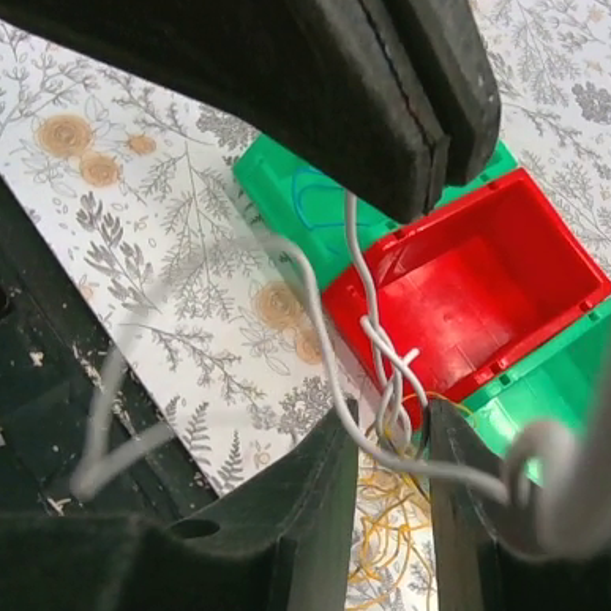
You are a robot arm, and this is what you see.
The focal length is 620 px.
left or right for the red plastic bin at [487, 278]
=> Right.
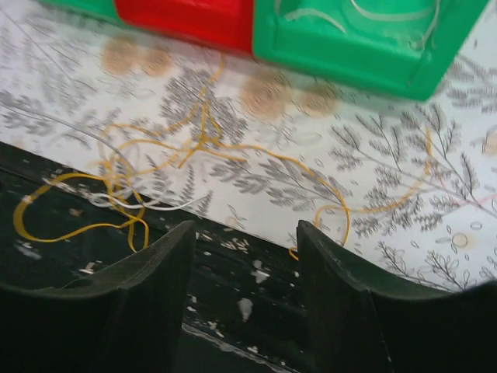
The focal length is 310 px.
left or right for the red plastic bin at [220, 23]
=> Left.
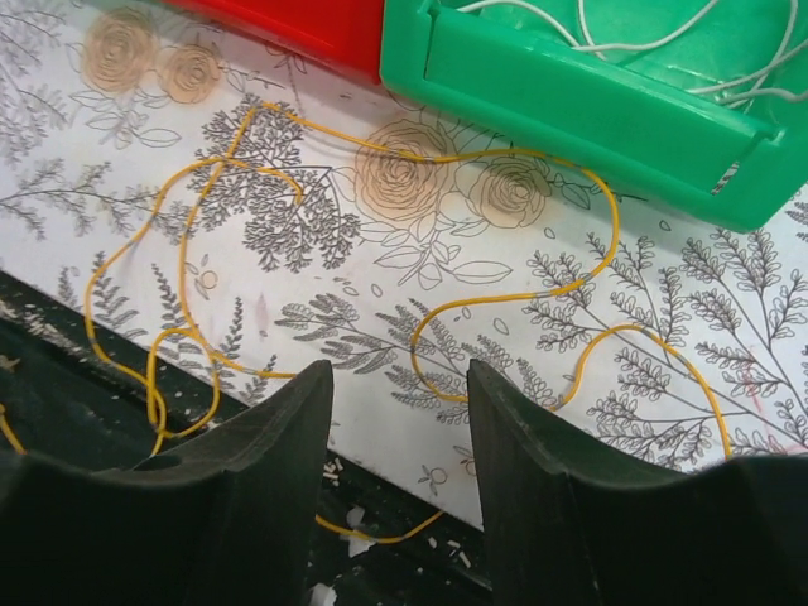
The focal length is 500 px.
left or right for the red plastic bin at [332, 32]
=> Left.
